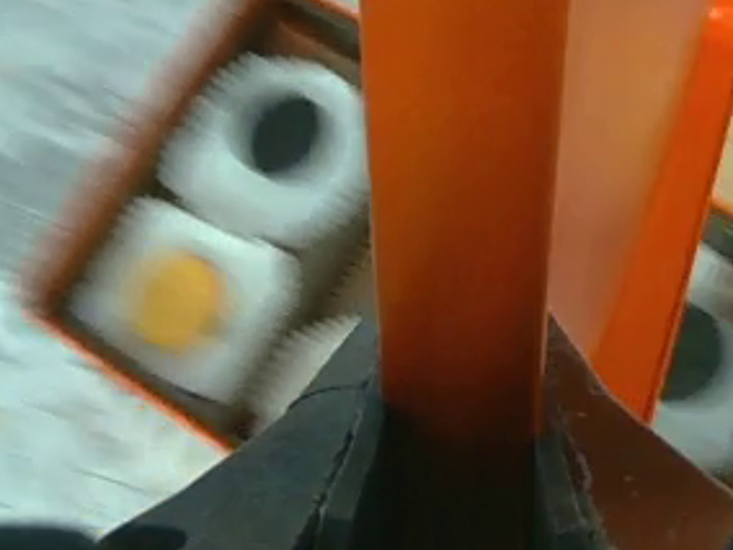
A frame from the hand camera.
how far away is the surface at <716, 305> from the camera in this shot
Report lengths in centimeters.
49.7 cm from the camera.
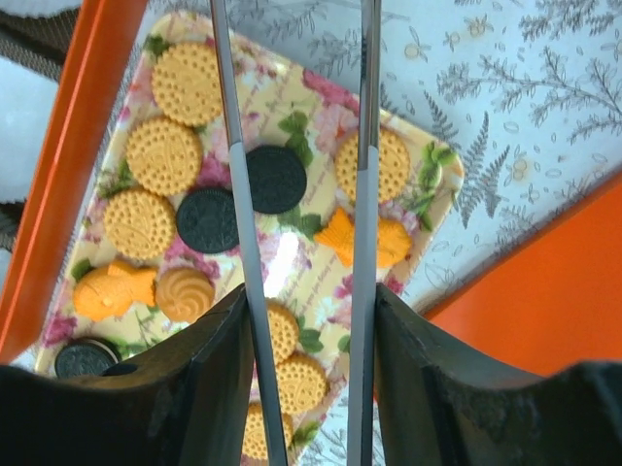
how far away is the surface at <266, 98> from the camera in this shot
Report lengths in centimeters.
26.7 cm from the camera.
